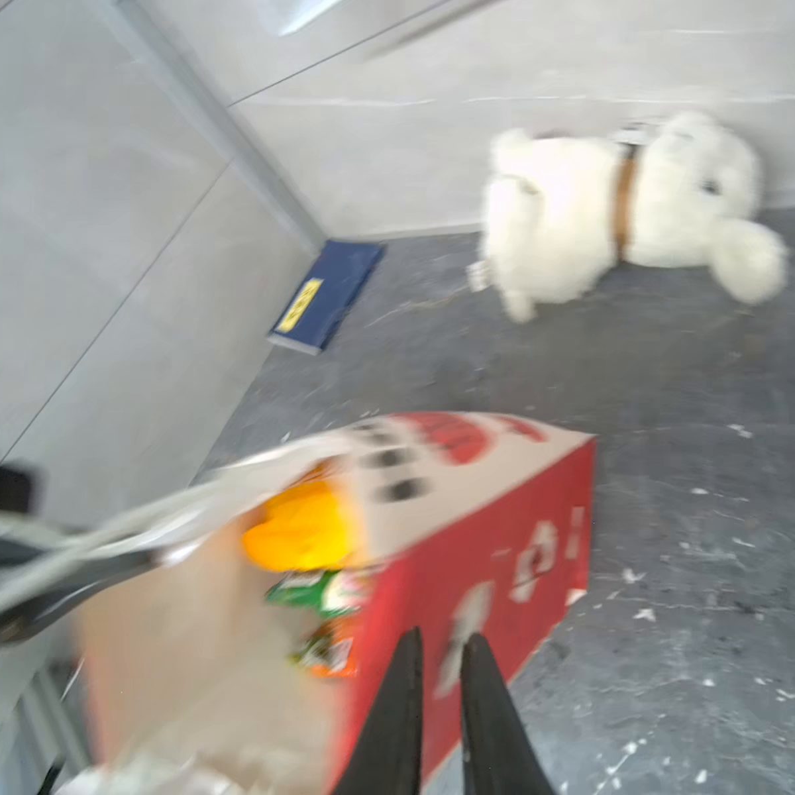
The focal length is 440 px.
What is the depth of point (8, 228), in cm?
52.3
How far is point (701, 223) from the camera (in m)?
0.36
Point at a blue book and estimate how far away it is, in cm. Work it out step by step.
Position in the image: (330, 288)
Opposite edges: (292, 348), (358, 243)
Apparent size = √((358 − 292)² + (348 − 243)²) = 124 px
True size ≈ 19.0 cm
Depth = focal length × true size ÷ apparent size = 440 × 19.0 ÷ 124 = 67.4 cm
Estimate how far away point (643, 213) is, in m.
0.38
